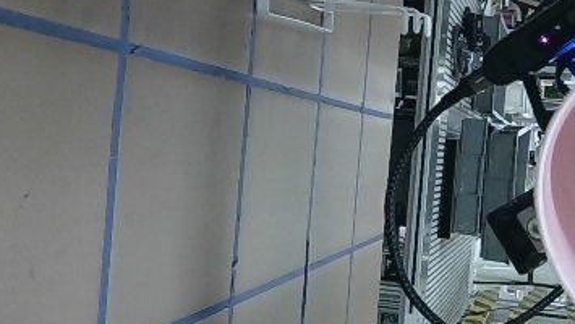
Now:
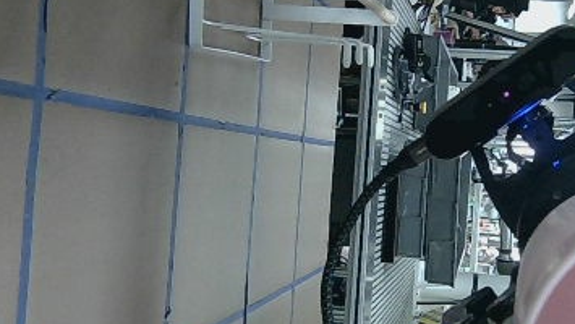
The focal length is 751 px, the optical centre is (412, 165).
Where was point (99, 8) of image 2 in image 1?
out of view
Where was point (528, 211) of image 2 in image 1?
moved
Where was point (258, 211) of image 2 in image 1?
[319, 175]
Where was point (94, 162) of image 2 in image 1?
[171, 115]
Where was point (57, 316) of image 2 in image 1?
[137, 253]
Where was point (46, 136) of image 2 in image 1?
[129, 87]
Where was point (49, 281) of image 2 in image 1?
[131, 219]
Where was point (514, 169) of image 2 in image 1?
moved
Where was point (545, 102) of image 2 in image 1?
moved
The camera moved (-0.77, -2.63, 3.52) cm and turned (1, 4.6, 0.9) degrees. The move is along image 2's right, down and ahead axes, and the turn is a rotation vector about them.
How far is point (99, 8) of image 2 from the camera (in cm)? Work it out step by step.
Match in image 1: out of view, so can't triangulate
Depth by eye: about 58.8 cm
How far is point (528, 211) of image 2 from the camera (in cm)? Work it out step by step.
Match in image 1: it moved, so can't triangulate
Depth by eye: about 30.8 cm
